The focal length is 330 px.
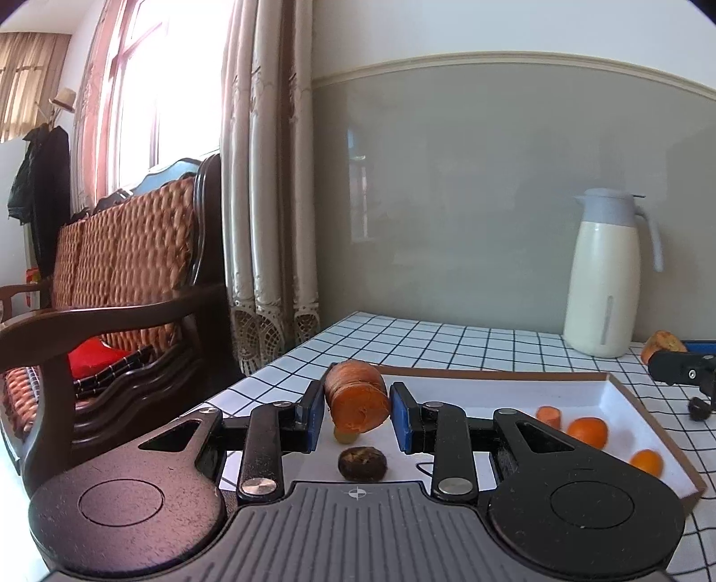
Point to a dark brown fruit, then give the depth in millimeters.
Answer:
(362, 464), 238 millimeters

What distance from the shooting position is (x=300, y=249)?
0.678 m

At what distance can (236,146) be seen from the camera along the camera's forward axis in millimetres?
606

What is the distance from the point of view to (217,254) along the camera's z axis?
0.728 metres

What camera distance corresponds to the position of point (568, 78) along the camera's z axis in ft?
1.426

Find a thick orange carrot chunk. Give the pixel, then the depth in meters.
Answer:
(356, 400), 0.131 meters

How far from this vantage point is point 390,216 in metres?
0.668

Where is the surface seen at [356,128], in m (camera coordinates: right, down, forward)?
(-0.002, -0.393, 0.652)

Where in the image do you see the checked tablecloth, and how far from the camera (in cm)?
[447, 340], 55.1 cm

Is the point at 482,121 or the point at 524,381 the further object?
the point at 482,121

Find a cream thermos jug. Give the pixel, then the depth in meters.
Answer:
(602, 273), 0.413 meters

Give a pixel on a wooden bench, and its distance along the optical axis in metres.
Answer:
(112, 287), 0.899 metres

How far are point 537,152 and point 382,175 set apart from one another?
319mm

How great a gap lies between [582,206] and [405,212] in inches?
13.72

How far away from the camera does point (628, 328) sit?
417 mm

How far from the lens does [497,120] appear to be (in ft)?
1.732

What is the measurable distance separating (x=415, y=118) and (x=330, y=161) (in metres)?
0.212

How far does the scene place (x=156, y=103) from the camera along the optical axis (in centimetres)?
105.5

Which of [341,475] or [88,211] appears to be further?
[88,211]

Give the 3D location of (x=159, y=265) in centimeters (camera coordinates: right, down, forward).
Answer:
(-51.4, -11.4, 75.7)

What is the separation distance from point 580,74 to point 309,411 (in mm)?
738

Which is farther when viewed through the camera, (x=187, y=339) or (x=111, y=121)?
(x=111, y=121)

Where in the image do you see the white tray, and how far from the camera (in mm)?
(501, 389), 330 mm
